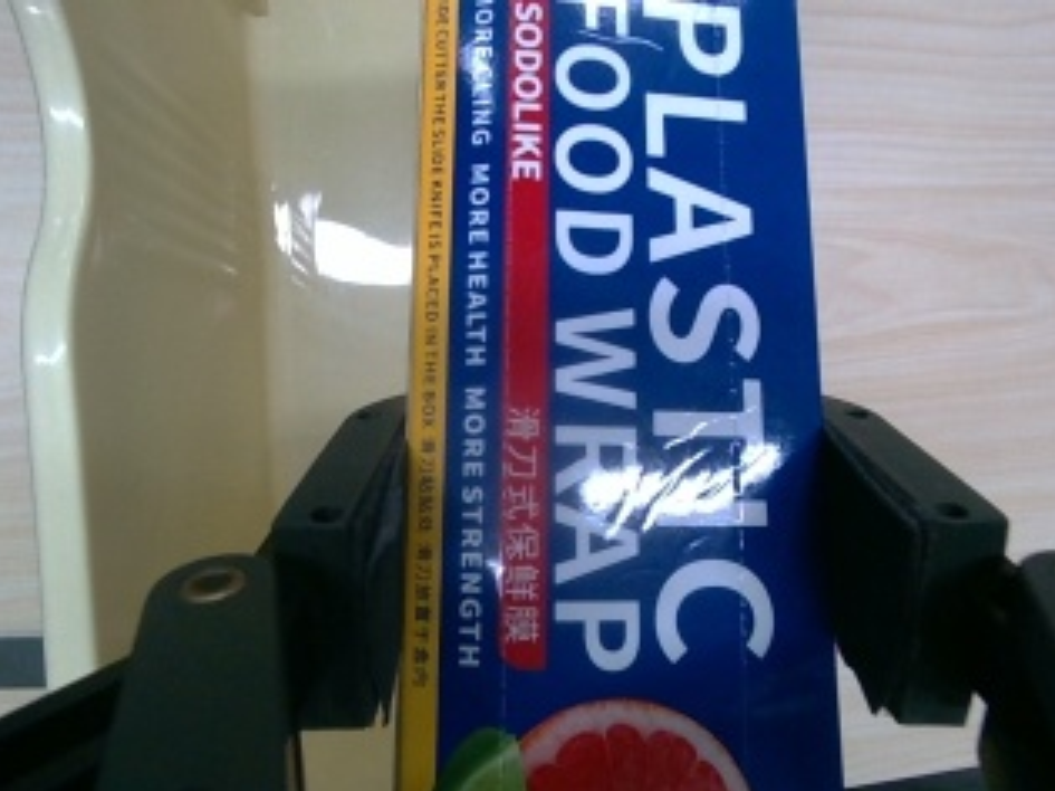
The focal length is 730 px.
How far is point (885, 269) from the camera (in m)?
0.344
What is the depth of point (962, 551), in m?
0.073
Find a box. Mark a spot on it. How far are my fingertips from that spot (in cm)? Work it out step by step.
Where the fingertips would meet: at (598, 450), depth ≈ 11.4 cm
Box: at (621, 678), depth ≈ 8.5 cm
Ahead = object depth − fingertip depth = 8.5 − 11.4 = -2.9 cm
Right of the fingertips ≈ 0.0 cm
Down from the fingertips ≈ 2.5 cm
Total distance = √(ahead² + right² + down²) = √((-2.9)² + 0.0² + 2.5²) = 3.8 cm
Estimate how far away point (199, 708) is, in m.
0.053
